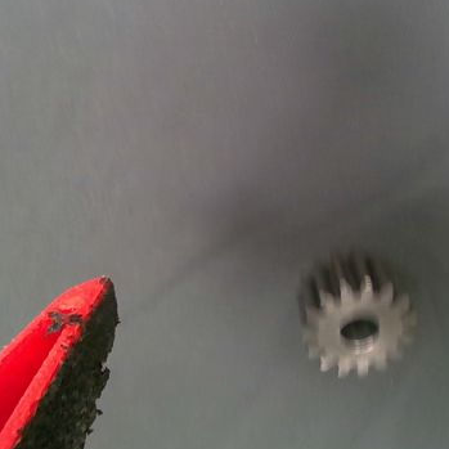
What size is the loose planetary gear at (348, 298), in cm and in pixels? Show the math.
Real size: about 4.5 cm
Edges: (333, 256), (375, 369)
Size in pixels = sqrt((375 - 333)^2 + (369 - 256)^2) = 121 px
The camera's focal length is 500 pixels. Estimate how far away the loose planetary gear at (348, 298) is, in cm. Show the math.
Distance from the camera = focal length * real size / size in pixels = 500 * 4.5 / 121 = 18.6 cm
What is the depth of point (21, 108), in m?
0.169
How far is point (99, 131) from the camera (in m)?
0.173
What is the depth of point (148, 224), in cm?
18.8
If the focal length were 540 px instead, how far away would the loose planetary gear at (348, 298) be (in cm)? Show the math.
Distance from the camera = focal length * real size / size in pixels = 540 * 4.5 / 121 = 20.1 cm
